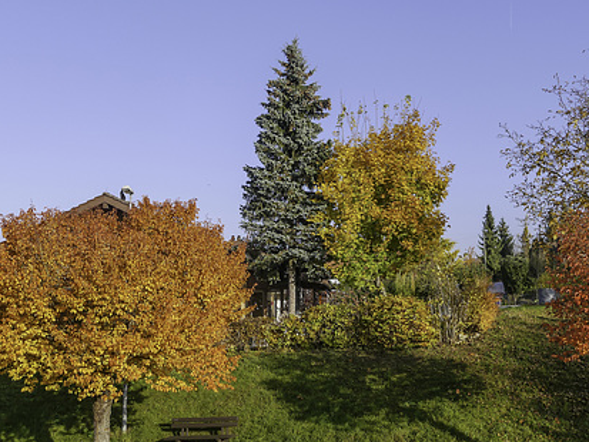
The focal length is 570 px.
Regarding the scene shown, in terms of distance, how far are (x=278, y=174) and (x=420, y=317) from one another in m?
11.5

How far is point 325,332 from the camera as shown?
865 inches

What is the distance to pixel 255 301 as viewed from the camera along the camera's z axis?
35.3 meters

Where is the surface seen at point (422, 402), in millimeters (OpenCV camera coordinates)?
(3865, 5479, 16712)

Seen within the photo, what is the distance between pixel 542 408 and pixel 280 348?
10047mm

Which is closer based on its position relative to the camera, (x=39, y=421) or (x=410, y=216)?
(x=39, y=421)

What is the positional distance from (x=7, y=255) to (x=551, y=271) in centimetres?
1270

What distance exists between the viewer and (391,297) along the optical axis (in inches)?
853

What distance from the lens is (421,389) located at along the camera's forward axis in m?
17.4

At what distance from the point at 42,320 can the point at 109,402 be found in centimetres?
281

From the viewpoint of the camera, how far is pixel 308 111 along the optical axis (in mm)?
31081

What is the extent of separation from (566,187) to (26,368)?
58.1ft

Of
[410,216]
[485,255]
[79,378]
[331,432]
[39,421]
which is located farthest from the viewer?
[485,255]

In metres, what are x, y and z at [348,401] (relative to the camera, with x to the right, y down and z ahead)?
(1.68, 5.58, 17.36)

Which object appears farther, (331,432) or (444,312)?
(444,312)

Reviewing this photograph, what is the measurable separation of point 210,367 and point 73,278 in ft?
12.5

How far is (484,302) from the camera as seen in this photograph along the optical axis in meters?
22.4

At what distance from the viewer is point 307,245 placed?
28.6 meters

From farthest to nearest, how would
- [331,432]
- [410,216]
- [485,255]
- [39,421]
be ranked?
[485,255] > [410,216] > [39,421] > [331,432]

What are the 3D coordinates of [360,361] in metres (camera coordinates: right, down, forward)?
(2.34, 4.99, 19.96)

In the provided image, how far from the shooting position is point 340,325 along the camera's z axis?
21939 mm

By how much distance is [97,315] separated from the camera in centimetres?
1352

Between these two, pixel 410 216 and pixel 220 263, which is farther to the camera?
pixel 410 216
